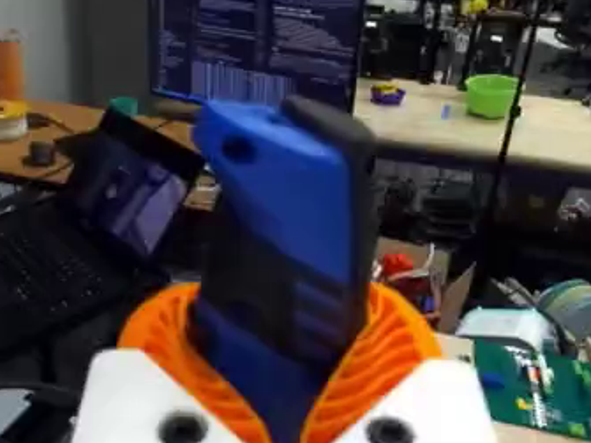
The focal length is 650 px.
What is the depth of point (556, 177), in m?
2.343
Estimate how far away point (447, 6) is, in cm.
567.1
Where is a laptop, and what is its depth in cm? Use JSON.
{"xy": [43, 263], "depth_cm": 102.9}
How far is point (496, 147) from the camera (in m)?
2.424
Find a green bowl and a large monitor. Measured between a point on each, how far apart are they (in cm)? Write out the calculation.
Green bowl: at (491, 90), depth ≈ 276.3 cm
Large monitor: at (254, 22), depth ≈ 163.0 cm
Offset across the image ≈ 100.1 cm
Depth offset = 276.3 - 163.0 = 113.3 cm
Straight-line distance = √(offset across the image² + depth offset²) = √(100.1² + 113.3²) = 151.2 cm
